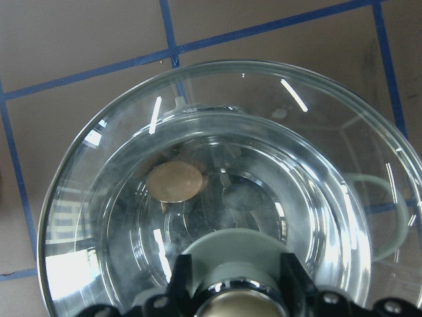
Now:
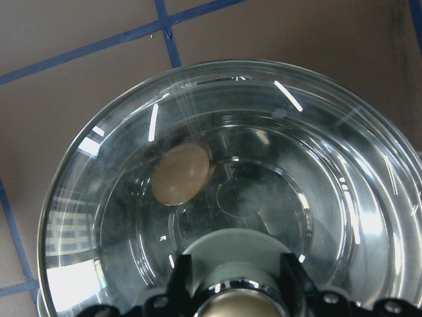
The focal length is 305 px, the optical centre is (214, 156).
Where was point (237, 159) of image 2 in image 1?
[224, 171]
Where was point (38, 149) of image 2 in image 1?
[57, 151]
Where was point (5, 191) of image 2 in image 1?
[25, 186]
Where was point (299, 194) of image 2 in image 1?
[276, 204]
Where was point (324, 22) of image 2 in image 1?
[308, 60]
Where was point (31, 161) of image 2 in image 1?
[50, 161]
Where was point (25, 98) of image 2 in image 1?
[49, 107]
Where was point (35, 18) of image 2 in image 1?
[64, 40]
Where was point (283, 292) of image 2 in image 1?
on the gripper
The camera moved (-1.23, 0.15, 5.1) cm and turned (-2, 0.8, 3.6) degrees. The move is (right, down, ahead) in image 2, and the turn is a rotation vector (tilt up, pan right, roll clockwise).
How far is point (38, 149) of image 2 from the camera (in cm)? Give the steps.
Match in image 1: (57, 151)
Lens distortion: small
Corrected for the turn = (57, 151) rotated by (2, -0.8, -3.6) degrees = (51, 150)
Shift in x = 51 - 38 = 13 px
Pixels from centre = 51 - 214 = -163 px
Depth = (focal length * move right - pixels from centre * move ahead) / shift = (305 * (-1.23) - (-163) * 5.1) / 13 = (-375.15 - (-831.3)) / 13 = 456.15 / 13 = 35.1 cm
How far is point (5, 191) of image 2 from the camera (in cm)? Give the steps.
Match in image 1: (25, 186)
Lens distortion: small
Corrected for the turn = (25, 186) rotated by (2, -0.8, -3.6) degrees = (22, 187)
Shift in x = 22 - 5 = 17 px
Pixels from centre = 22 - 214 = -192 px
Depth = (focal length * move right - pixels from centre * move ahead) / shift = (305 * (-1.23) - (-192) * 5.1) / 17 = (-375.15 - (-979.2)) / 17 = 604.05 / 17 = 35.5 cm
